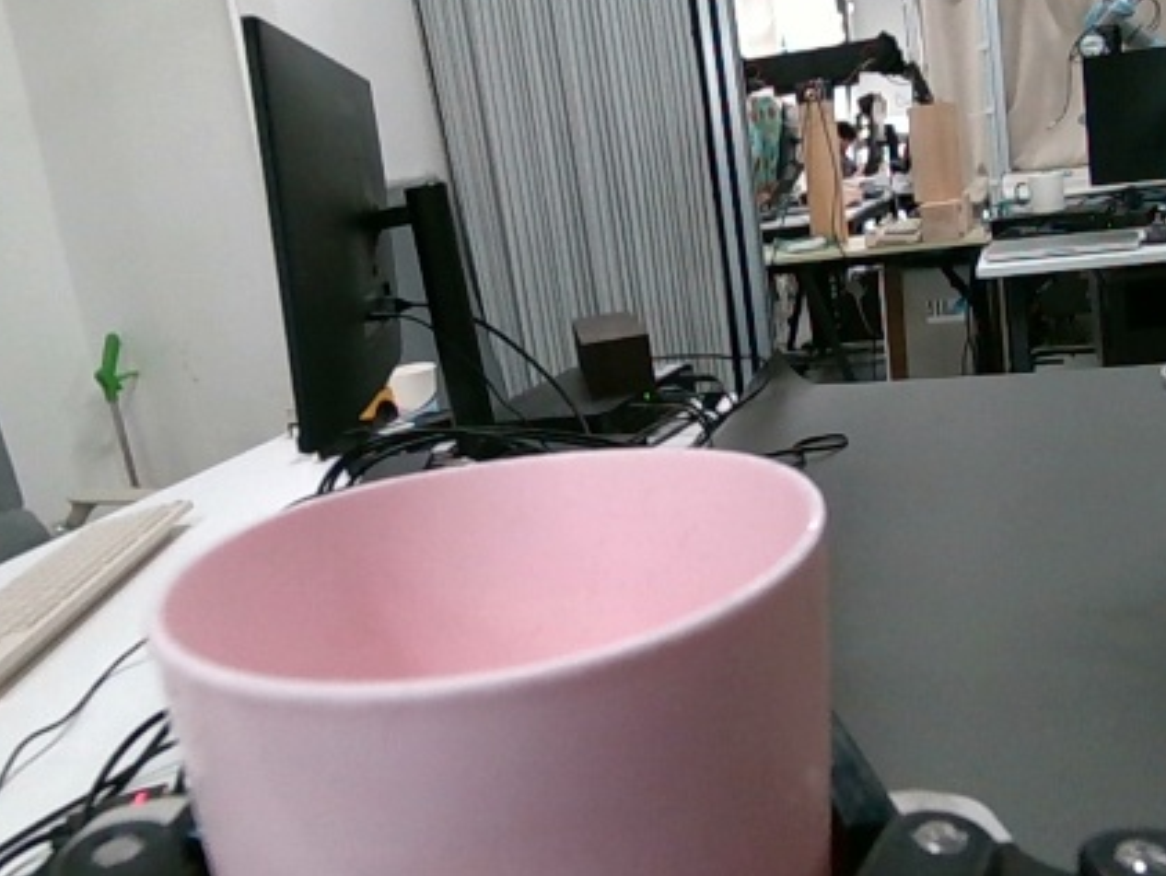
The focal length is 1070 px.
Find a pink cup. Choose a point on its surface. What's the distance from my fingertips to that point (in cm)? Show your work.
Where the fingertips would meet: at (563, 772), depth ≈ 16.4 cm
Pink cup: at (501, 708), depth ≈ 7.9 cm
Ahead = object depth - fingertip depth = 7.9 - 16.4 = -8.5 cm
Right of the fingertips ≈ 0.1 cm
Down from the fingertips ≈ -3.7 cm
Straight-line distance = √(ahead² + right² + down²) = √((-8.5)² + 0.1² + (-3.7)²) = 9.3 cm
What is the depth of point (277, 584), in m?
0.120
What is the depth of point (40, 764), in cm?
68.7
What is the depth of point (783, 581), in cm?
9.4
